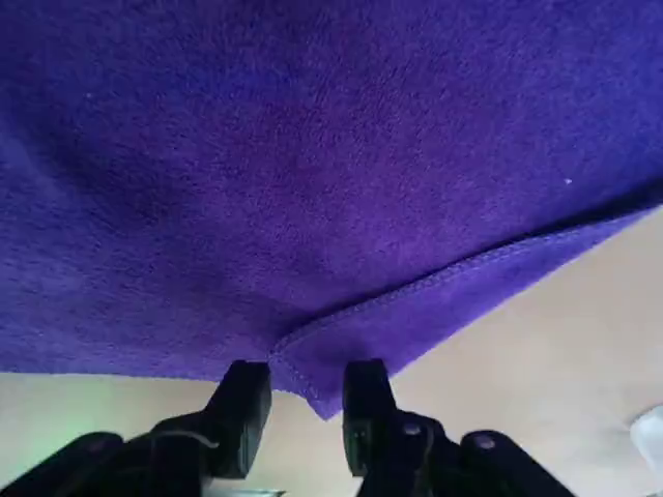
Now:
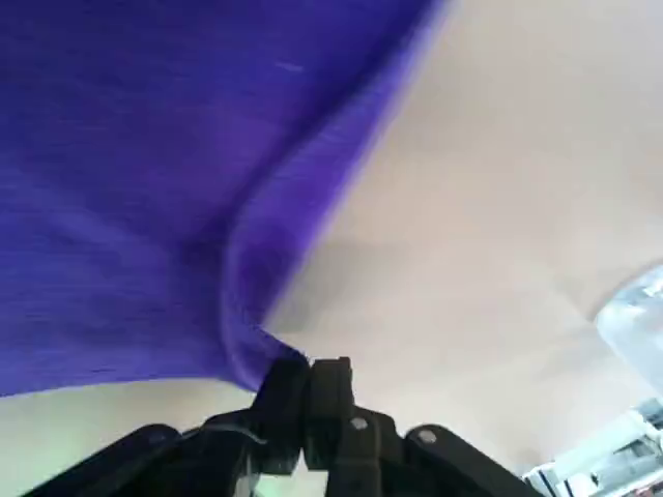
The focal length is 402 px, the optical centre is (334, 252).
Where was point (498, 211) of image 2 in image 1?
[621, 319]
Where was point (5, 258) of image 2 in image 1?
[255, 266]
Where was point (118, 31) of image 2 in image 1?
[475, 127]
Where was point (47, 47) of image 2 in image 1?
[420, 125]
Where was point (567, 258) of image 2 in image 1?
[644, 368]
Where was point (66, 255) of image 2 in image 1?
[300, 275]
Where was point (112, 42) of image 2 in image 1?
[464, 134]
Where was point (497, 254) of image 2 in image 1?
[597, 352]
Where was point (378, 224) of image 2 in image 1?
[533, 307]
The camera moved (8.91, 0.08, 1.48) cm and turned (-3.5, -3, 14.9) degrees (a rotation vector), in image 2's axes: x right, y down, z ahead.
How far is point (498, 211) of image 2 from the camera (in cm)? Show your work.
Same point in image 1: (621, 319)
Lens distortion: small
Corrected for the turn = (621, 319) rotated by (3.5, 3, -14.9) degrees = (658, 215)
Shift in x = 658 - 498 = 160 px
Pixels from centre = 658 - 334 = 324 px
Depth = (focal length × move right - pixels from centre × move ahead) / shift = (402 × 8.91 - 324 × 1.48) / 160 = (3581.82 - 479.52) / 160 = 3102.3 / 160 = 19.4 cm
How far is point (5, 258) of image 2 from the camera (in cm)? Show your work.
Same point in image 1: (255, 266)
Lens distortion: small
Corrected for the turn = (255, 266) rotated by (3.5, 3, -14.9) degrees = (280, 259)
Shift in x = 280 - 5 = 275 px
Pixels from centre = 280 - 334 = -54 px
Depth = (focal length × move right - pixels from centre × move ahead) / shift = (402 × 8.91 - (-54) × 1.48) / 275 = (3581.82 - (-79.92)) / 275 = 3661.74 / 275 = 13.3 cm
